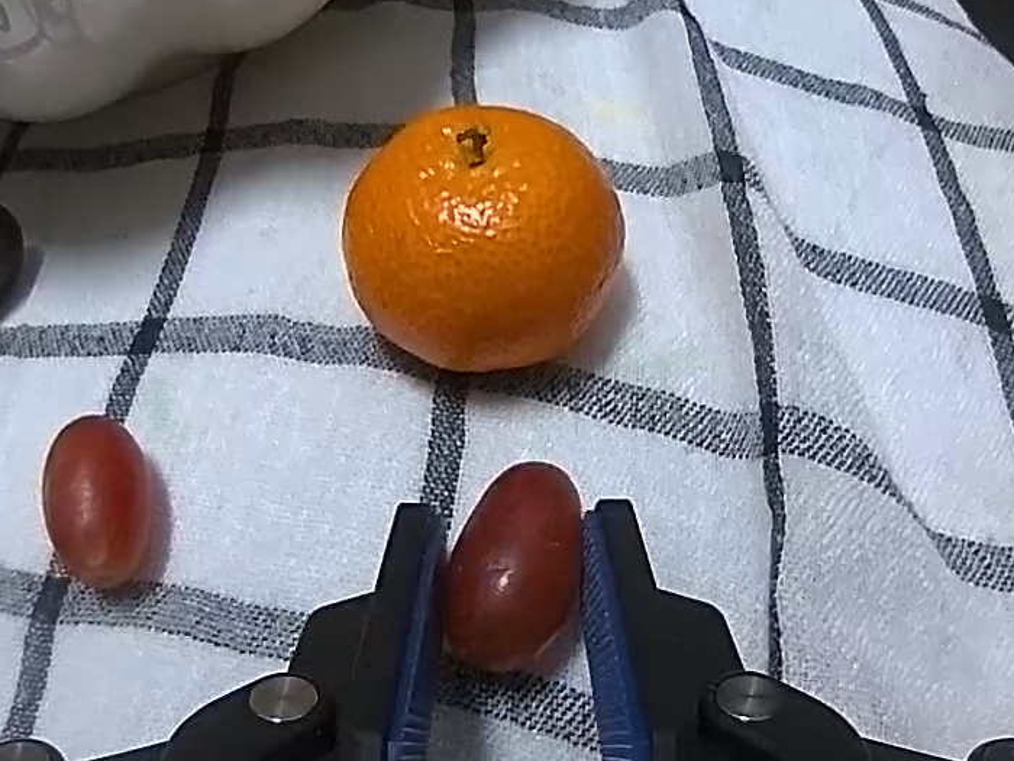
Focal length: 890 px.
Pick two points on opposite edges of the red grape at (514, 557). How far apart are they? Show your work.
Physical span ≈ 2.9 cm
Edges: (507, 673), (521, 463)
Span in the image = √((521 − 507)² + (673 − 463)²) = 210 px
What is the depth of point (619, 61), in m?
0.196
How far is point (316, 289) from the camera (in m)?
0.166
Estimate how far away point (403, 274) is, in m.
0.135
